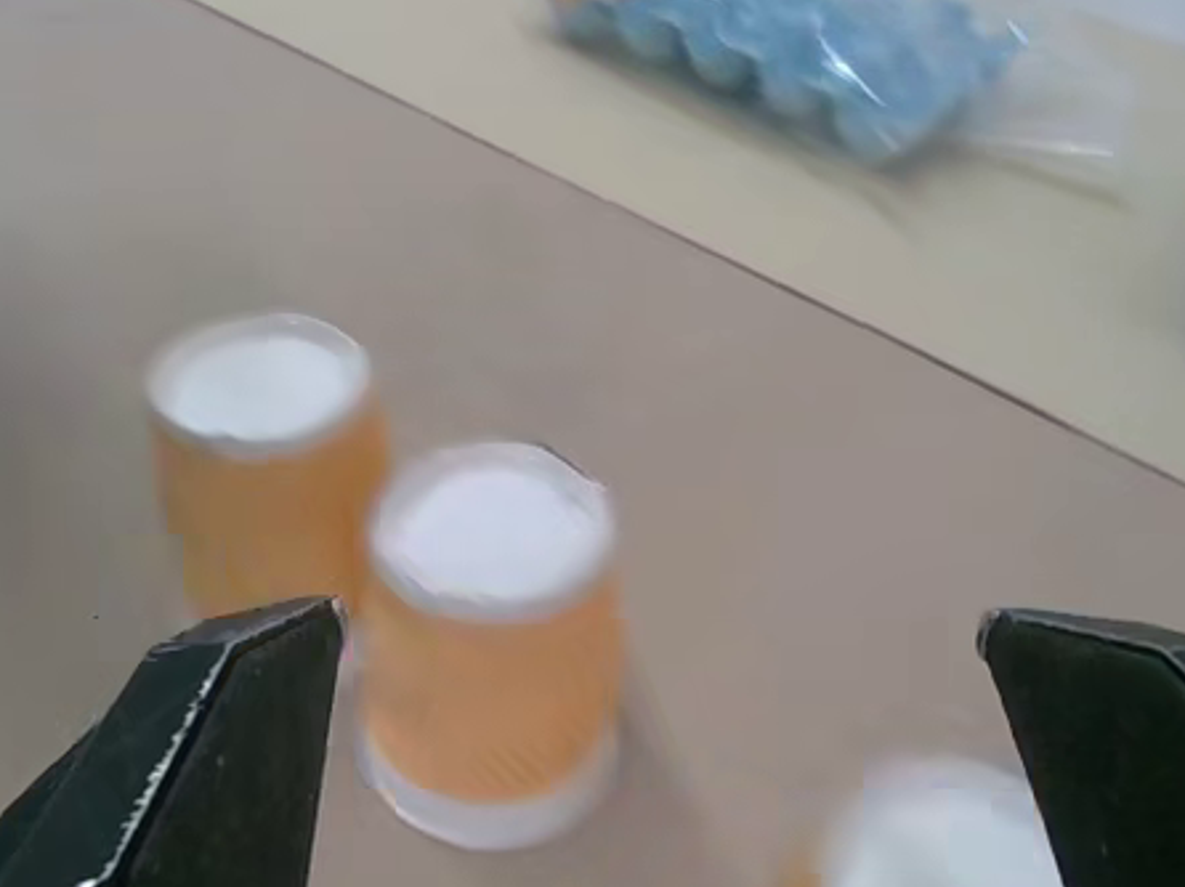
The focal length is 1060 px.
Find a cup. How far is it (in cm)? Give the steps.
Location: (264, 404)
Edges: (160, 480), (387, 452)
Span in pixels = sqrt((387 - 160)**2 + (480 - 452)**2) = 229 px
True span ~ 5.6 cm
Distance from the camera = focal length * true span / span in pixels = 1060 * 5.6 / 229 = 25.9 cm
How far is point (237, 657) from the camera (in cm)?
7.6
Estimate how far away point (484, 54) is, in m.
0.565
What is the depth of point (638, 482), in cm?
34.8
